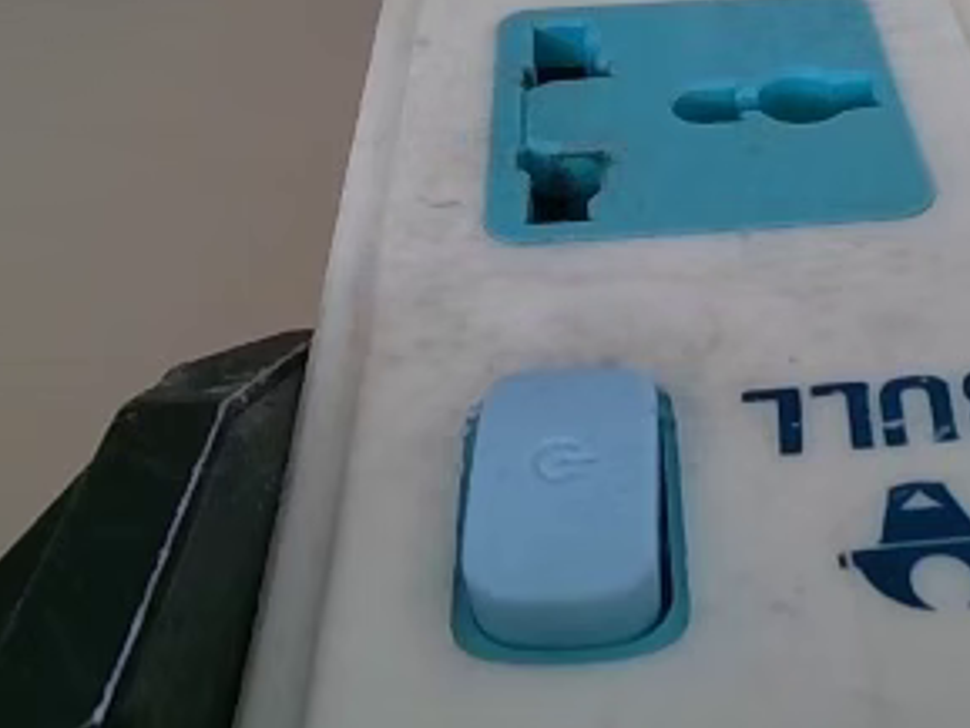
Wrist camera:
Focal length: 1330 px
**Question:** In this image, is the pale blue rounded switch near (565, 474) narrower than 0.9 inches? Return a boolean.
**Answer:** True

